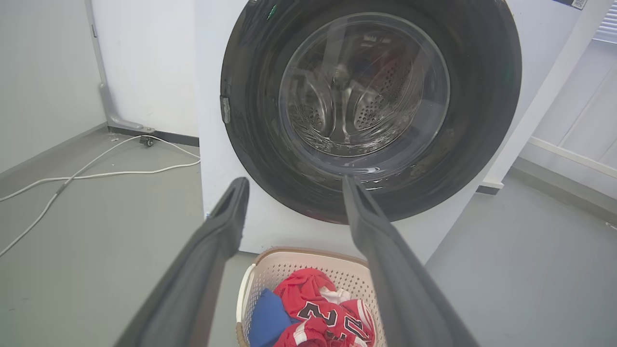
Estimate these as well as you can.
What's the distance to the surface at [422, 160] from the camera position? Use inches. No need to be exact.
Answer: 18 in
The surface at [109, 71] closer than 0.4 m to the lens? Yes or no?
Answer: no
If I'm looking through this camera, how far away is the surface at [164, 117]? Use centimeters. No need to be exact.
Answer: 110 cm
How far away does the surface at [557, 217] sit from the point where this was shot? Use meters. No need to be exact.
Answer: 1.12 m
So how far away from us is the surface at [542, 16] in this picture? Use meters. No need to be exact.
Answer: 0.34 m
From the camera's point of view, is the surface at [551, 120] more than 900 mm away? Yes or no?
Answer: yes
